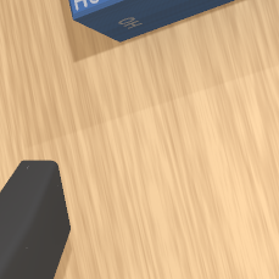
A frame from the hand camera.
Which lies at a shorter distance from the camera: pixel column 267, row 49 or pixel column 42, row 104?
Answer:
Pixel column 267, row 49.
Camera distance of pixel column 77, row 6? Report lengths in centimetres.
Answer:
13.3 cm.
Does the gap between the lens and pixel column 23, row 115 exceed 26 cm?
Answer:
No.
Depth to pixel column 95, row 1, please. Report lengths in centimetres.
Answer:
13.1 cm.
